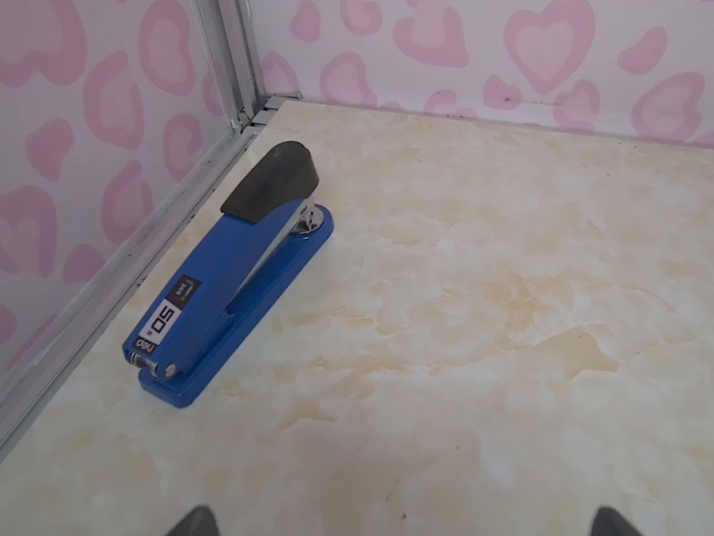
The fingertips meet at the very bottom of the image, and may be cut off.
How far forward must the end effector still travel before its fingertips draw even with the blue stapler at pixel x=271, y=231?
0.180 metres
left/right distance from the fingertips to the blue stapler
left: 0.075 metres
